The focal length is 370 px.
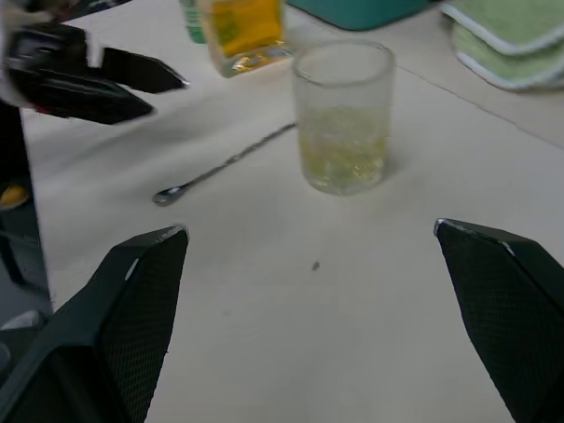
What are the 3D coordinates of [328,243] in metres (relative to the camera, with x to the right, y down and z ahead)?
(0.033, 0.023, 0.265)

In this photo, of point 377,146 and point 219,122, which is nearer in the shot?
point 377,146

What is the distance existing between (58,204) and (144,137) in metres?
0.10

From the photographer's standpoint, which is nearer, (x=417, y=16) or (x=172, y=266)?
(x=172, y=266)

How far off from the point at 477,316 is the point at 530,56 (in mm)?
367

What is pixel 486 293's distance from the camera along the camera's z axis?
80 mm

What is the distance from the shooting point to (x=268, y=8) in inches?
15.99

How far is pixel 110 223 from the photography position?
0.30 metres

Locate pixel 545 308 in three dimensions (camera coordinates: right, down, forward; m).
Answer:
(0.045, 0.017, 0.063)

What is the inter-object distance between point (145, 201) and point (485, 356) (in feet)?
0.92

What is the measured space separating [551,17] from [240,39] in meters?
0.31

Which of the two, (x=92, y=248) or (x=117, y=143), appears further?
(x=117, y=143)

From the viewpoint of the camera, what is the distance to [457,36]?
41.1 centimetres

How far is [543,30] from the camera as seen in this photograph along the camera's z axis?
33.6cm

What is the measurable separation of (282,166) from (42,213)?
0.21 metres

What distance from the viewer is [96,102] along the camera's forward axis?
0.791 ft

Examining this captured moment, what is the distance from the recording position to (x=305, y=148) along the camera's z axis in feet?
0.92

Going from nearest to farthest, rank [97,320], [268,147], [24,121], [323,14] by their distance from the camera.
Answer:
[97,320], [268,147], [24,121], [323,14]

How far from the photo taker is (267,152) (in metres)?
0.34

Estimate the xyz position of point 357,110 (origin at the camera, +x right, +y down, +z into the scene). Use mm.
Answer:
(49, -66, 238)

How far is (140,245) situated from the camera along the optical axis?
0.07m

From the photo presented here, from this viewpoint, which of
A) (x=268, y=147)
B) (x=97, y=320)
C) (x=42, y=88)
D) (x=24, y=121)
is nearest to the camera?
(x=97, y=320)

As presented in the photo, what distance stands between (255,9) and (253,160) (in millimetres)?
189
